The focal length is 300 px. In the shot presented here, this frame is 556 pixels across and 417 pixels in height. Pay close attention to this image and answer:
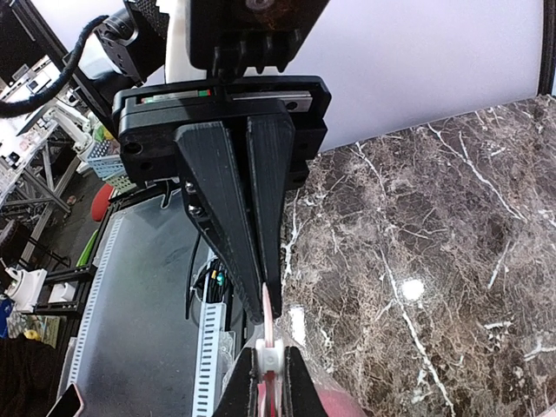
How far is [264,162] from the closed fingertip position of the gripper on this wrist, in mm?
72

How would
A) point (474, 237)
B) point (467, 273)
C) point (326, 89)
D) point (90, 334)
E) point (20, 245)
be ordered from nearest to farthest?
1. point (326, 89)
2. point (467, 273)
3. point (474, 237)
4. point (90, 334)
5. point (20, 245)

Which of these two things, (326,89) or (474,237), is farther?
(474,237)

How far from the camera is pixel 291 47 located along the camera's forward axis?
8.2cm

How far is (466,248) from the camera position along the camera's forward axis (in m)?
0.366

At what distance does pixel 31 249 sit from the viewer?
2323mm

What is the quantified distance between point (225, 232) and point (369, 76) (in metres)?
0.522

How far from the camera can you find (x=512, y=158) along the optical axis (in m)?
0.408

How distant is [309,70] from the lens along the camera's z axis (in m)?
0.510

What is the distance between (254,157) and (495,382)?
0.383 metres

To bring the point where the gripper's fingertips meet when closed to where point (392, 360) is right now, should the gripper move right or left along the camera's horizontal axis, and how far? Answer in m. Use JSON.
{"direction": "right", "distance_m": 0.155}

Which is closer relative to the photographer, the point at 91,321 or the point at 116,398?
the point at 116,398

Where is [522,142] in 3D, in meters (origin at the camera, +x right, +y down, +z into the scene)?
(0.480, -0.126, 0.414)

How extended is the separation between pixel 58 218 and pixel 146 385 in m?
3.359

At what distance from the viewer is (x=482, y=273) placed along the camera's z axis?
0.334 m

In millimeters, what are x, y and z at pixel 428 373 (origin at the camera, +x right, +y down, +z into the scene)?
(195, 203, 292)

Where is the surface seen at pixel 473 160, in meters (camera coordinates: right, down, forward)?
(0.368, -0.088, 0.446)

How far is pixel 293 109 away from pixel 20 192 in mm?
3707

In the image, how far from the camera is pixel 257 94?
12.6cm

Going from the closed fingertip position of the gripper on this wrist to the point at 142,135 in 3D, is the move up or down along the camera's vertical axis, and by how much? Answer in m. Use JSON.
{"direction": "up", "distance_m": 0.081}

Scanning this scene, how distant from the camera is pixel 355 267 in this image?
429 millimetres

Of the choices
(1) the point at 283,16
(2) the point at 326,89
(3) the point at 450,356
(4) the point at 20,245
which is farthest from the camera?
(4) the point at 20,245

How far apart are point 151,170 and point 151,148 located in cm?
2.6

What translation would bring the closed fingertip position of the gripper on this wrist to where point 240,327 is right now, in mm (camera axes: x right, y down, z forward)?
(-47, 132, 344)

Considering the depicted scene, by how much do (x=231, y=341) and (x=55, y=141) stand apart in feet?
13.156

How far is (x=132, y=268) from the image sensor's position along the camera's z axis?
63.4 centimetres
